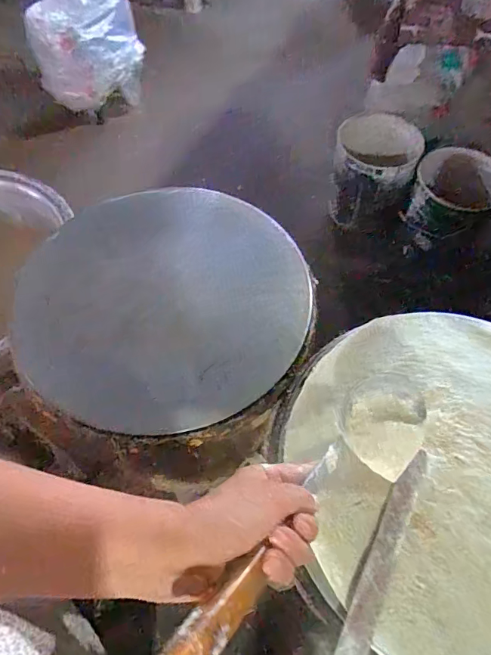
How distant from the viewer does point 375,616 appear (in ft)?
1.389

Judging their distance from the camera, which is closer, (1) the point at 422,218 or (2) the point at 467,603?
(2) the point at 467,603

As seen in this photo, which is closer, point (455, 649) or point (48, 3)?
point (455, 649)

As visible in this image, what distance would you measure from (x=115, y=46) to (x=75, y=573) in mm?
2238

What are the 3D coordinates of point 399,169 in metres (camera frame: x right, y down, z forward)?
(0.550, -0.563, 1.646)

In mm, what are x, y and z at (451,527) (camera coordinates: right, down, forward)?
(204, 198, 459)

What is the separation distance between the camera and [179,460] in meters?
0.548

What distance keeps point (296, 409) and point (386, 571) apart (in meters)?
0.180

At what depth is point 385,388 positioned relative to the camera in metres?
0.501

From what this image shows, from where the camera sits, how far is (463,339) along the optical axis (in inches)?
22.62

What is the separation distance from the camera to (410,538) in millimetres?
456

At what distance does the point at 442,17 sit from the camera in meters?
1.223

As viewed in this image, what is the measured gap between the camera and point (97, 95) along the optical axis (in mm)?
2176

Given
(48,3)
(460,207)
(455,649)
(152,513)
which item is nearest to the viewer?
(152,513)

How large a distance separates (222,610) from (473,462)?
0.329 meters

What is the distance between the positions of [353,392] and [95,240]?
17.57 inches

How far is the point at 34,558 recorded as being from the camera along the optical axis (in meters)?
0.293

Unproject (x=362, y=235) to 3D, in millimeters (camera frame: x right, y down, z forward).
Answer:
(457, -357, 1801)

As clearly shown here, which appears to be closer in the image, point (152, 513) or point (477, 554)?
point (152, 513)

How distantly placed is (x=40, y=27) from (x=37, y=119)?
617mm

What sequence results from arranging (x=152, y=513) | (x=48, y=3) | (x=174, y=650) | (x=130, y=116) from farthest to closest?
(x=130, y=116)
(x=48, y=3)
(x=152, y=513)
(x=174, y=650)

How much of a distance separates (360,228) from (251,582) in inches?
65.21

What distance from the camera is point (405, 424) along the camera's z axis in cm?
49.2
